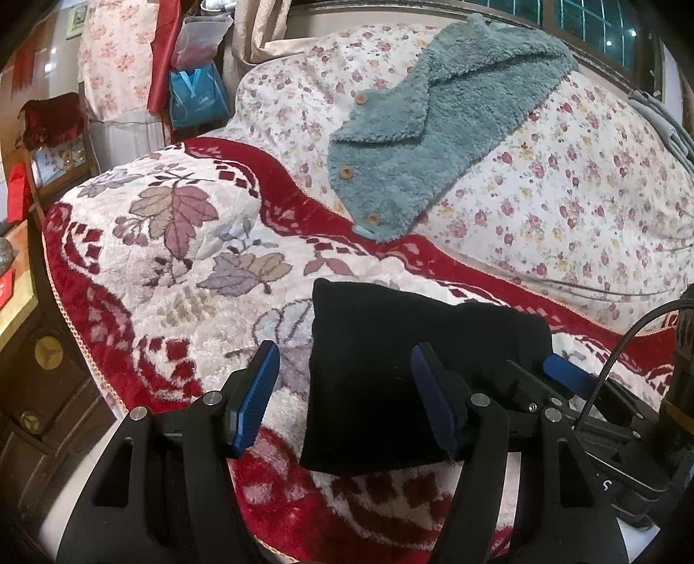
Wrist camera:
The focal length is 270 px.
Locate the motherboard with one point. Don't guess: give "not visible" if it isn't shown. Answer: not visible
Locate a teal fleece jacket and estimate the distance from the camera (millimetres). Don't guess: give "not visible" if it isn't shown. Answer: (x=425, y=129), 451 mm
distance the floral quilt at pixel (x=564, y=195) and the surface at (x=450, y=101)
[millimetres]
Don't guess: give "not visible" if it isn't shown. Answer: about 303 mm
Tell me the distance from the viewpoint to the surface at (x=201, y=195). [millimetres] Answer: about 386 mm
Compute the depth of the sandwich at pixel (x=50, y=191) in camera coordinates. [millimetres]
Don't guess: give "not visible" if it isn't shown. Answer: not visible
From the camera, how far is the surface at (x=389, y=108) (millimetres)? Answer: about 459 mm
